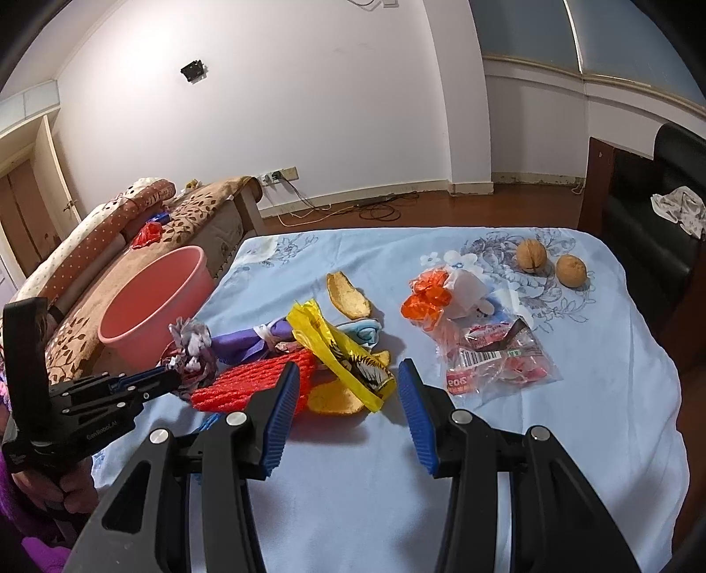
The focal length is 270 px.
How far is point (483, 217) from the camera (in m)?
1.323
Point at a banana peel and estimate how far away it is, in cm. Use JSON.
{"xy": [344, 295], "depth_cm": 26.8}
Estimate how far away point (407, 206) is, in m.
1.544
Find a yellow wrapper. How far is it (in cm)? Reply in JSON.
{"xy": [361, 370], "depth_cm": 16.4}
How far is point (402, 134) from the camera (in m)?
1.431
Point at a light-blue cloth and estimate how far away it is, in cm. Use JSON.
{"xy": [349, 502], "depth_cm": 13.4}
